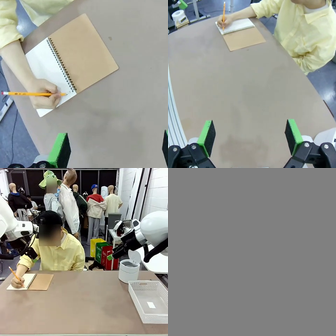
Does point (140, 68) appear deeper in the image than point (25, 131)?
no
Measure how far point (25, 131) and the notebook at pixel (83, 52) are from each other. (in centimetres)
141.0 centimetres
Range to point (115, 65)? (in centimetres)
46.4 centimetres
What's the camera's distance to point (134, 75)? (in centimetres)
44.6 centimetres
Compute the depth of the notebook at pixel (83, 52) in camera coordinates. (in centimetres)
49.8 centimetres
Taking depth into account, what's the distance between point (134, 75) and point (56, 27)? (in centimetres)
29.3 centimetres
Depth estimate for point (114, 34), please. (in centimetres)
47.5 centimetres
I'm wondering how far point (140, 68) is from point (114, 34). (in centimetres)
12.6 centimetres
